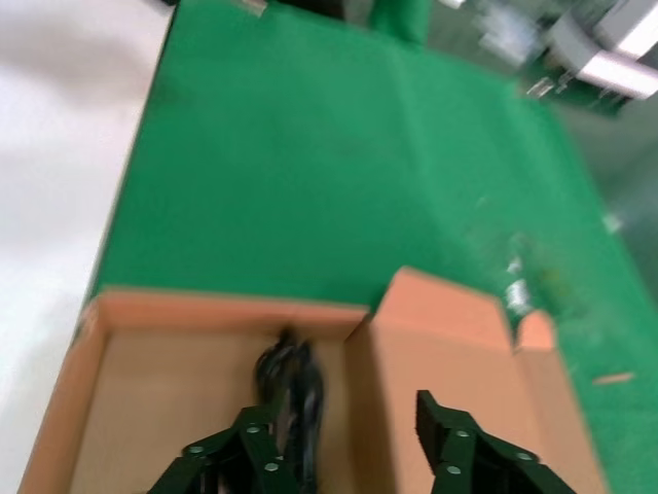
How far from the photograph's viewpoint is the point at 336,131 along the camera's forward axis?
46.2 centimetres

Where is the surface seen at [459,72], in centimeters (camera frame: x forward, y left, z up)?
(63.5, -20.3, 28.1)

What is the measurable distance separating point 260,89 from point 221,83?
4.4cm

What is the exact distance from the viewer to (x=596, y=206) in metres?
0.546

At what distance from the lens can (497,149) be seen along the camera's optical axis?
545mm

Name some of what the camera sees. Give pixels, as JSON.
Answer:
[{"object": "cable", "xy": [294, 376]}]

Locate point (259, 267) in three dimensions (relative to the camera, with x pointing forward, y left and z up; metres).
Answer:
(0.339, 0.060, -0.015)

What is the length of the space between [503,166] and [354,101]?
0.214 metres

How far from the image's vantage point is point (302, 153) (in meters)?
0.426

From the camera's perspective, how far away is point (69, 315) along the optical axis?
0.269 metres

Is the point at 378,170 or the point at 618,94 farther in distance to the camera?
the point at 618,94

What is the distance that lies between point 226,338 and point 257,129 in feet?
0.761

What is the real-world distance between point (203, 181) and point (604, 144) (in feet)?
8.166

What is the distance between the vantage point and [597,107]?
2.417 metres

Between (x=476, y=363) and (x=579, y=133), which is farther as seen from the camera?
(x=579, y=133)

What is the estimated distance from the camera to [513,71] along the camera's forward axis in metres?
2.366

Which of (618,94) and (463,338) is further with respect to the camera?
(618,94)

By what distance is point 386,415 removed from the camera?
253 mm
